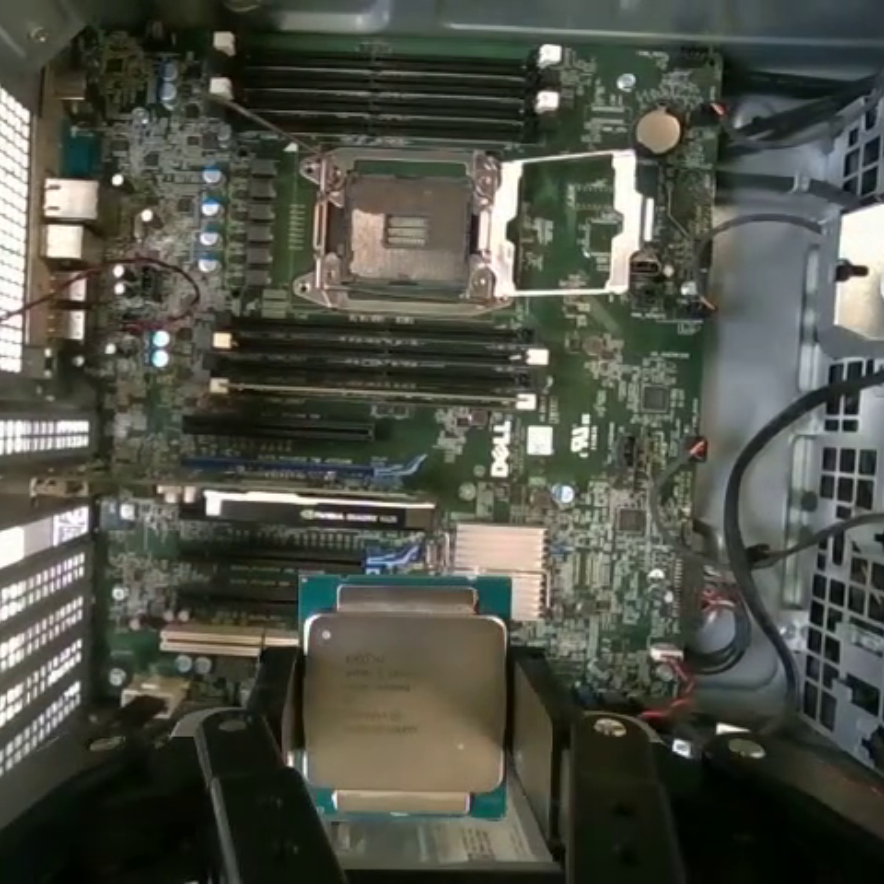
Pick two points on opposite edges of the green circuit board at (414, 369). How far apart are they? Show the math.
Physical span ≈ 28.5 cm
Opposite edges: (101, 364), (700, 374)
Apparent span = √((700 - 101)² + (374 - 364)²) = 599 px
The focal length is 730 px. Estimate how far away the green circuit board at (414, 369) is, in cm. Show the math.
Distance from the camera = focal length × physical span / apparent span = 730 × 28.5 / 599 = 34.7 cm
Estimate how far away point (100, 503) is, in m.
0.357
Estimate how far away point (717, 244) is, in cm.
35.6
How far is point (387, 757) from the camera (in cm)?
15.5
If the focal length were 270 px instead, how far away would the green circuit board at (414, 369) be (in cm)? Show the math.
Distance from the camera = focal length × physical span / apparent span = 270 × 28.5 / 599 = 12.8 cm
